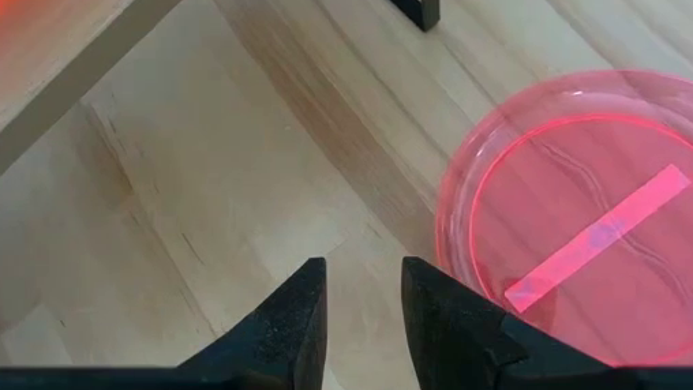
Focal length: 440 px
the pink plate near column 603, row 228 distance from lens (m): 0.222
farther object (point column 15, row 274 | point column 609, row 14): point column 15, row 274
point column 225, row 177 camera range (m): 0.263
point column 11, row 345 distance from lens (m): 0.274
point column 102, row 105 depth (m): 0.287
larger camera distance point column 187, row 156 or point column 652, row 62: point column 187, row 156
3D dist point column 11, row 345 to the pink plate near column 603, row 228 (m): 0.359
